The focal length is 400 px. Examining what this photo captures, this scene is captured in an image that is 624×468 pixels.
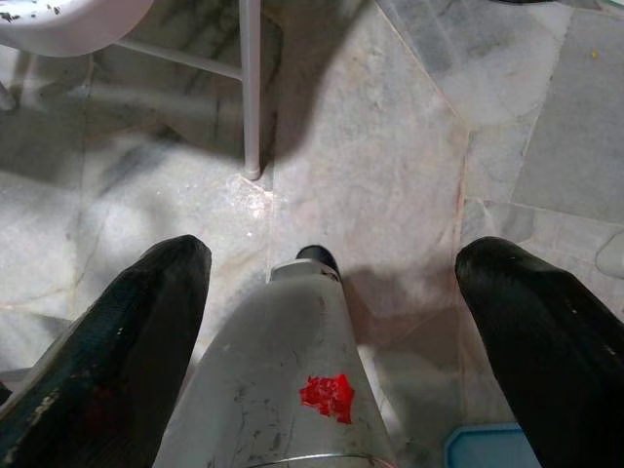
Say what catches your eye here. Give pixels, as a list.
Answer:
- scuffed silver cylinder (283, 390)

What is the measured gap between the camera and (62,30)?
20.9 centimetres

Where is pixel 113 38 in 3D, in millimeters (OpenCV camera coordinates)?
(-115, -109, 225)

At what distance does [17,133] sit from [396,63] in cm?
59.7

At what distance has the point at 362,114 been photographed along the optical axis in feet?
1.978

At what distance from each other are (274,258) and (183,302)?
20.89 inches

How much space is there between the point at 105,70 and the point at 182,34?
13.1cm

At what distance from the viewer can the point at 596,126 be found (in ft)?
1.972

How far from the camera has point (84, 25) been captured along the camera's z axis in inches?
8.30

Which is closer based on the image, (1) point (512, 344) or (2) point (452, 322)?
(1) point (512, 344)

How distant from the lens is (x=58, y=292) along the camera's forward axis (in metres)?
0.614

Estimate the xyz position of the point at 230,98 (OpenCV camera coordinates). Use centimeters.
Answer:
(-12.6, -19.9, 60.2)

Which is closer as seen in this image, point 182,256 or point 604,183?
point 182,256

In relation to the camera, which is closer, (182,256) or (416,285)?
(182,256)

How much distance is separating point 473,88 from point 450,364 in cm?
42.6

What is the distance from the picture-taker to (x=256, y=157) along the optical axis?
556 mm

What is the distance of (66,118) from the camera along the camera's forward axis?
1.992 feet

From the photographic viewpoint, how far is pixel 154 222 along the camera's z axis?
61.0cm
